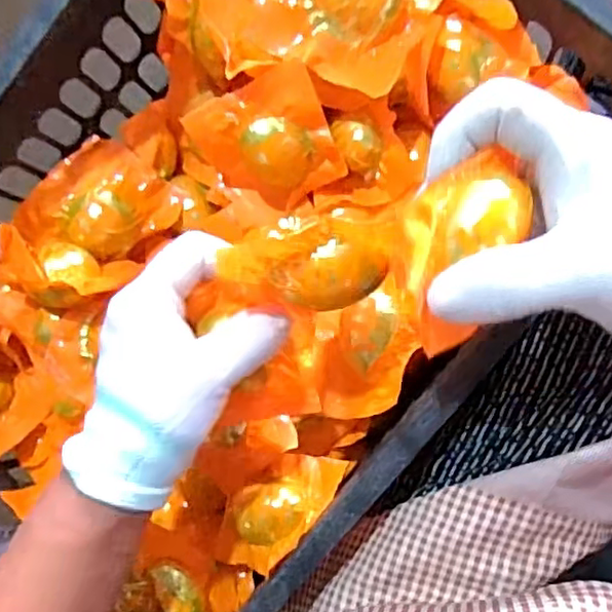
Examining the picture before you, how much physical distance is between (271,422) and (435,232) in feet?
0.559

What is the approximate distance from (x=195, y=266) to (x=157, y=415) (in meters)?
0.072

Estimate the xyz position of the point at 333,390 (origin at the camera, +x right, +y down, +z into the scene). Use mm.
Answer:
(17, 53, 378)

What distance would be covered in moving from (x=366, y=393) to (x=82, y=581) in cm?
17.4

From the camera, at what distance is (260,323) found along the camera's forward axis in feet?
1.006

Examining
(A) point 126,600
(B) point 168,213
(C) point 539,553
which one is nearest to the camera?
(C) point 539,553

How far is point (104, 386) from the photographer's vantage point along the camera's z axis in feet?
0.973

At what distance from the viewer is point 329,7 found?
37.4cm

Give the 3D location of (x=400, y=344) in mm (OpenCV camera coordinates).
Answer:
(54, 24, 360)

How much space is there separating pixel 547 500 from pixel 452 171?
17.1 cm

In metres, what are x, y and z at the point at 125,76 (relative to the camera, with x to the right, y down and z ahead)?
(-0.116, -0.145, 0.449)

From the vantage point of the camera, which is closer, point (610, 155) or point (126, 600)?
point (610, 155)

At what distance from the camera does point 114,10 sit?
40.0cm

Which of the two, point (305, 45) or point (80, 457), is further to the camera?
point (305, 45)

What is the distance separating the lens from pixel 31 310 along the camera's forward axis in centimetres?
45.2

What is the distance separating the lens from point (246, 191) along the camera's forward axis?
0.434 metres

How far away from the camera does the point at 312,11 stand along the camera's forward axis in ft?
1.225

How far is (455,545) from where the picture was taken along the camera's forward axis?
1.054 feet

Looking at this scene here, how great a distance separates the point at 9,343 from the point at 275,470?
0.206 metres

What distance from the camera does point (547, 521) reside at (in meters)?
0.314

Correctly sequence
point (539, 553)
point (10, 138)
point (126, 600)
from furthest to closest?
point (10, 138), point (126, 600), point (539, 553)

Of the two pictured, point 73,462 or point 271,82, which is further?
point 271,82

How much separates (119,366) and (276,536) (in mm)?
142
